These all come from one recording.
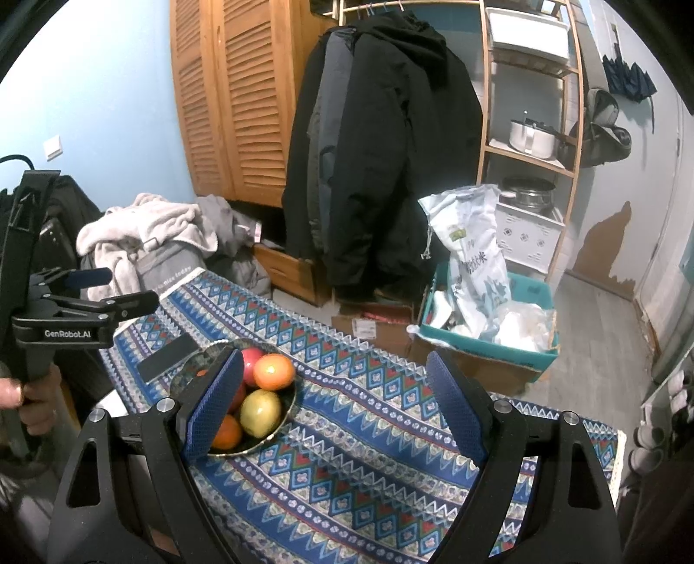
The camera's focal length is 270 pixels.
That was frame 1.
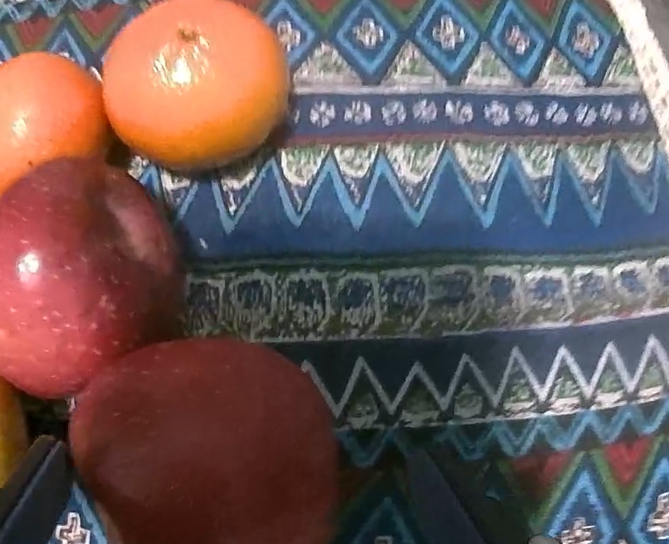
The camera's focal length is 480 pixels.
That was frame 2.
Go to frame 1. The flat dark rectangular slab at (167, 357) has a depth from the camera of 49 cm.
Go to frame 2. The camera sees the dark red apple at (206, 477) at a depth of 9 cm.
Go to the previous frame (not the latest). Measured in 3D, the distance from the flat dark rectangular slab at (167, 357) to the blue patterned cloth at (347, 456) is 43 cm.
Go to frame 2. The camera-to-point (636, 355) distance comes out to 15 cm.
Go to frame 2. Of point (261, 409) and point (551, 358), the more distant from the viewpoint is point (551, 358).
